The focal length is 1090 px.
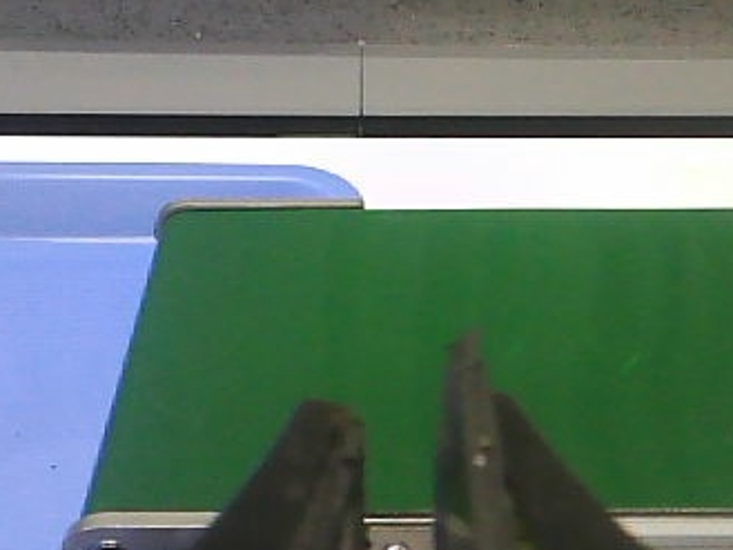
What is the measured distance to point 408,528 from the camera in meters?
0.306

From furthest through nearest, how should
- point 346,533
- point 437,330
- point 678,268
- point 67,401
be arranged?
point 67,401
point 678,268
point 437,330
point 346,533

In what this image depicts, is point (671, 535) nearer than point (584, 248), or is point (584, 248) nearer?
point (671, 535)

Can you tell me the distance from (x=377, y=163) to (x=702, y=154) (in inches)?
6.92

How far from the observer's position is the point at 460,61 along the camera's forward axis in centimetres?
56.8

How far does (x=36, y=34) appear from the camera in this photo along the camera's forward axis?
1.845ft

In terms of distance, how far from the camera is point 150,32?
0.561m

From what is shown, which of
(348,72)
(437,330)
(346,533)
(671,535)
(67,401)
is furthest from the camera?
(348,72)

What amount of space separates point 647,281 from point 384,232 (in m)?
0.098

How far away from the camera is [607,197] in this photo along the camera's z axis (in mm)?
549

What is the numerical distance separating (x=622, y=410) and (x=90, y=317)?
0.777ft

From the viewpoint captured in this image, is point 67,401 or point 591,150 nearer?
point 67,401

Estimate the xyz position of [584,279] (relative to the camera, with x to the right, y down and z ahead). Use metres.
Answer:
(0.078, 0.002, 0.388)

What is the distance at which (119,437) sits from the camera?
0.328 m

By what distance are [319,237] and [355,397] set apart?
85mm

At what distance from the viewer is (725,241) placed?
40.6 cm

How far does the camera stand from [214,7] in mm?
551

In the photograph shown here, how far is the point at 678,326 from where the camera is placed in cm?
36.9

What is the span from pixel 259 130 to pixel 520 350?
0.285 m

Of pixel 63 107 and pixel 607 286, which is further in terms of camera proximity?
pixel 63 107

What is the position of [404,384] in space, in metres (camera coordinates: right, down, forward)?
(0.012, 0.034, 0.347)

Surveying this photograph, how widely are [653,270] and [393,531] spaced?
0.148 metres

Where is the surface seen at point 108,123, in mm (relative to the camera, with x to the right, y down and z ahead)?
(-140, -83, 599)
